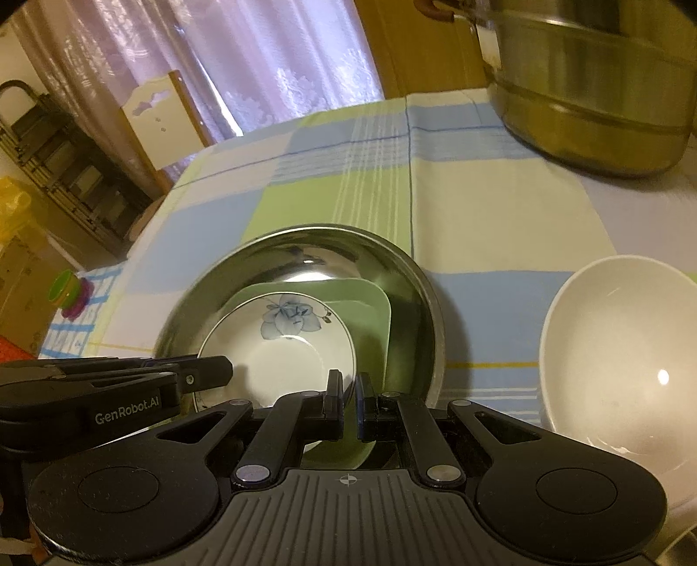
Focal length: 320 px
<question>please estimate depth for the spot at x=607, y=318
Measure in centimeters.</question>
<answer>12.9 centimeters</answer>
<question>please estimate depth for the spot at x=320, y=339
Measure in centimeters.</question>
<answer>18.0 centimeters</answer>
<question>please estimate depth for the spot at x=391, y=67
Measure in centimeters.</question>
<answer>39.7 centimeters</answer>
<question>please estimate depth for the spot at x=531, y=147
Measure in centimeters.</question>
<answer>28.0 centimeters</answer>
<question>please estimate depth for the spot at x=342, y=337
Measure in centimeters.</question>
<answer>17.1 centimeters</answer>
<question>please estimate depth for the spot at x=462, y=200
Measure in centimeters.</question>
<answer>26.6 centimeters</answer>
